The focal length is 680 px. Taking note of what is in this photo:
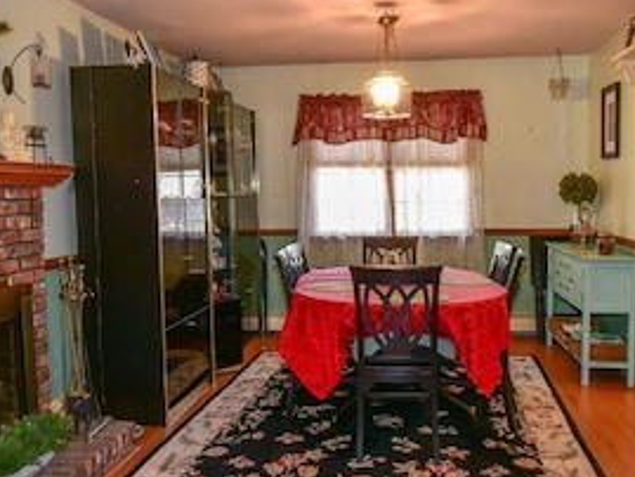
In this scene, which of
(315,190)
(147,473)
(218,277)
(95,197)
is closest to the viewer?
(147,473)

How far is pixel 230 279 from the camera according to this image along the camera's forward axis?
525cm

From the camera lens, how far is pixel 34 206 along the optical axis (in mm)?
3506

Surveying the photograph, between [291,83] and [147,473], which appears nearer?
[147,473]

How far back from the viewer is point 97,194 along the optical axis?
3.89 m

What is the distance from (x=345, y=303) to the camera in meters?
3.34

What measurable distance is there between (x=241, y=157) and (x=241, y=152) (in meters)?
0.04

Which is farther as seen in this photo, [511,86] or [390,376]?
[511,86]

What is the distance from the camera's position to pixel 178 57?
5.54 meters

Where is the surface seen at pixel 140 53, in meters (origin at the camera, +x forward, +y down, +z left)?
(3.97, -1.07, 1.00)

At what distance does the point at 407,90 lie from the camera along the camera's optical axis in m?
4.04

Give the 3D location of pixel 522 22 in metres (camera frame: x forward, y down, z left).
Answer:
(4.39, -1.42, -1.35)

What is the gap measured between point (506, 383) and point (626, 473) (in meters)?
0.73

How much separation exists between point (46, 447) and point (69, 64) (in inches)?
86.3

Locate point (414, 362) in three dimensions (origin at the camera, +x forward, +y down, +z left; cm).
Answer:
(326, 59, -47)

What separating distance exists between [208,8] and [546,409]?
3041 mm

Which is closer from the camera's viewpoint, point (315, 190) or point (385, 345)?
point (385, 345)

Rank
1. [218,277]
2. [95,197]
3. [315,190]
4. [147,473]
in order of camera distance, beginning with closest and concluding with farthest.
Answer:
[147,473]
[95,197]
[218,277]
[315,190]

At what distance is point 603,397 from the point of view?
13.2 feet

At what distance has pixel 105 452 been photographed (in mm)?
3300

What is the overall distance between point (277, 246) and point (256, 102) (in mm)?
1274

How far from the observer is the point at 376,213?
5794 mm

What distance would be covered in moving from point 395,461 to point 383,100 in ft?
6.49
